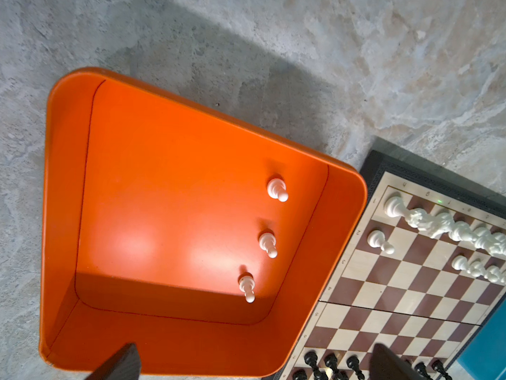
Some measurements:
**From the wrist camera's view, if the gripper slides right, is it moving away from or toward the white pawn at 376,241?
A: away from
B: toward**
B

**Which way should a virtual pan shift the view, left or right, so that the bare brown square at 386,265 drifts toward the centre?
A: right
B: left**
A

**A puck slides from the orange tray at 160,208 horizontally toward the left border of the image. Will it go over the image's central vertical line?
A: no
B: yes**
A

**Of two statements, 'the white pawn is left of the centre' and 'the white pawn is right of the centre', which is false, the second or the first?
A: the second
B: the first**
B

